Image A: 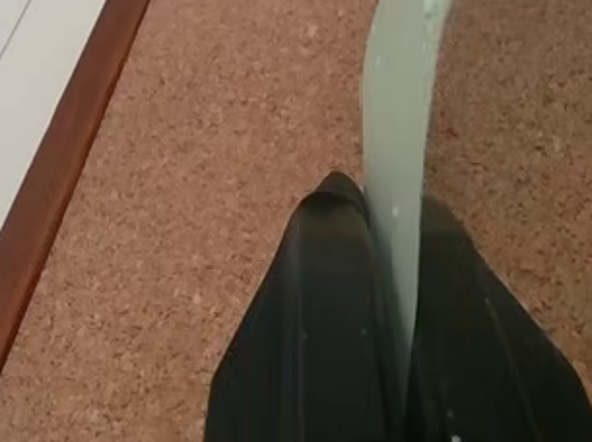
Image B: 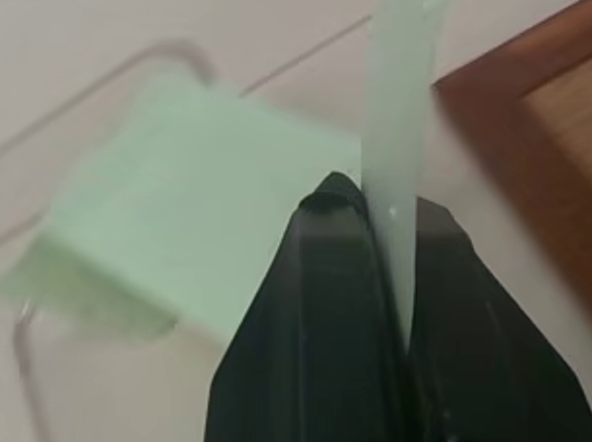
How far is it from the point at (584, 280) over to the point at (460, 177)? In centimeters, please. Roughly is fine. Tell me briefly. Looks like 5 cm.
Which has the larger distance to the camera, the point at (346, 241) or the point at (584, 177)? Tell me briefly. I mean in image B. Farther: the point at (584, 177)
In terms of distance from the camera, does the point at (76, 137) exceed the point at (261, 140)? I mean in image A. yes
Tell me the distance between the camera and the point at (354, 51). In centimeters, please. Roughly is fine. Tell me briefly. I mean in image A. Maybe 18 cm.
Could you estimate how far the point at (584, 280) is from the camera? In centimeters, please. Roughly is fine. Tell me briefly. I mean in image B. 18 cm, roughly.
